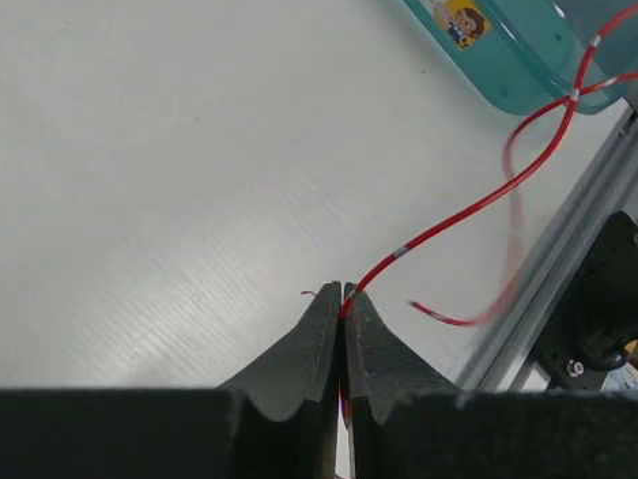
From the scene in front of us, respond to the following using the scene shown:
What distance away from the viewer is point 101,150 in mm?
339

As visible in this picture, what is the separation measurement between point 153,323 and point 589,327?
0.359 meters

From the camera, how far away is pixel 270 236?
0.373m

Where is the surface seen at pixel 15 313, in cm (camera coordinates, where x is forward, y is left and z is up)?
(30.2, 17.2, -4.2)

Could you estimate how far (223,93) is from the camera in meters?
0.382

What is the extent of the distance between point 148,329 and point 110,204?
82 millimetres

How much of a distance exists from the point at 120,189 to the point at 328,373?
291 mm

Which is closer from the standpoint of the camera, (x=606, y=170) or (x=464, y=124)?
(x=464, y=124)

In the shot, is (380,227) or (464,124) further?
(464,124)

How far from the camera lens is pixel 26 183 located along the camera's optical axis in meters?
0.319

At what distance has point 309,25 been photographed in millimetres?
427

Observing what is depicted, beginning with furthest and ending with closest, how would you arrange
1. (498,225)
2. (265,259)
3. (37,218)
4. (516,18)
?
(516,18), (498,225), (265,259), (37,218)

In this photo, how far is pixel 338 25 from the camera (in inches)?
17.43

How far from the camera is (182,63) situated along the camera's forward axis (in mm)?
373

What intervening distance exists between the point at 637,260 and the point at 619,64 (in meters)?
0.206

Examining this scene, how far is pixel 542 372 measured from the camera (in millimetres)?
431

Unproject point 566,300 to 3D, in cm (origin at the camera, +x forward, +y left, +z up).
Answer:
(45.2, -21.6, -5.3)

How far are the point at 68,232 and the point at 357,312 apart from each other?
263mm

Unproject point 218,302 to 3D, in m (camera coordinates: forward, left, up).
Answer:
(0.348, 0.067, -0.042)

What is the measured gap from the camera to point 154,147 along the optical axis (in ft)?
1.162

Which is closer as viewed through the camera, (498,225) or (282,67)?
(282,67)

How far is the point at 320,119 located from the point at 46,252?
0.703 ft

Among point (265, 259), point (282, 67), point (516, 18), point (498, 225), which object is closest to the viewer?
point (265, 259)
